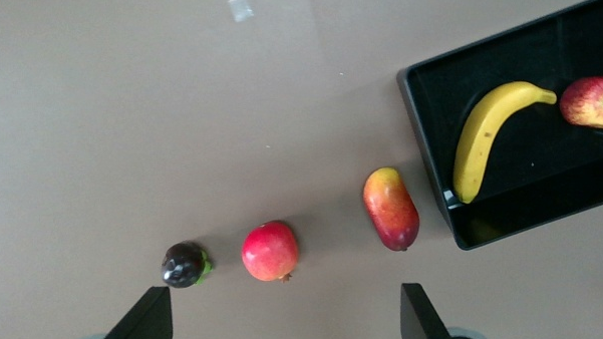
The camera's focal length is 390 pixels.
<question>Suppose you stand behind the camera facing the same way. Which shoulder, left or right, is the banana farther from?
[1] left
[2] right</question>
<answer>[1] left</answer>
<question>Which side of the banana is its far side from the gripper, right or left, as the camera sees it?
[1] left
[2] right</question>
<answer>[2] right</answer>
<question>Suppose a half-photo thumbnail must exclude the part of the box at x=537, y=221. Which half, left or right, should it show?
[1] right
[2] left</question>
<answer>[2] left</answer>
